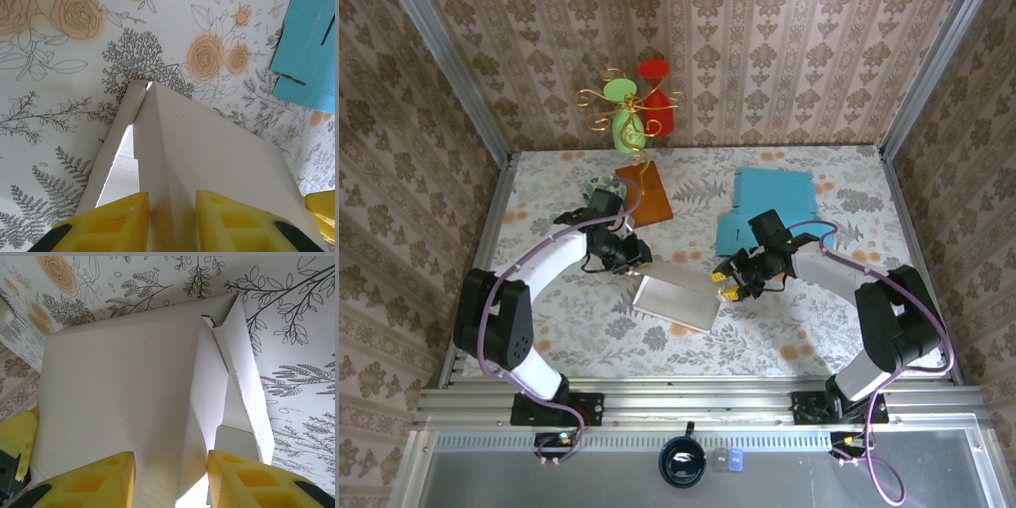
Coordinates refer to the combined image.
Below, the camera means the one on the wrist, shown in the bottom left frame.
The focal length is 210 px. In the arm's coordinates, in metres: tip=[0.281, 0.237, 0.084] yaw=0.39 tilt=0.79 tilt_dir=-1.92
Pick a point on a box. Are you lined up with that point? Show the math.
Box: pixel (120, 392)
Going straight down, the gripper lands at: (175, 453)
Gap right in the image ≈ -0.050 m
Gap up in the image ≈ -0.012 m, ignoring height (the point only appears above the landing spot because of the viewpoint)
Image right, in the arm's axes = (cos(yaw), sin(yaw)) = (cos(0.39), sin(0.39)) = (0.925, 0.380)
Image up, in the arm's axes = (-sin(yaw), cos(yaw)) = (-0.380, 0.925)
Move = gap right * image right + gap up * image up = -0.050 * (0.925, 0.380) + (-0.012) * (-0.380, 0.925) = (-0.042, -0.030) m
Target = tip + move = (0.281, 0.237) + (-0.042, -0.030) = (0.239, 0.207) m
Length of the move = sqrt((-0.042)^2 + (-0.030)^2) = 0.052 m
Lined up (within 0.02 m)? 0.052 >= 0.02, so no
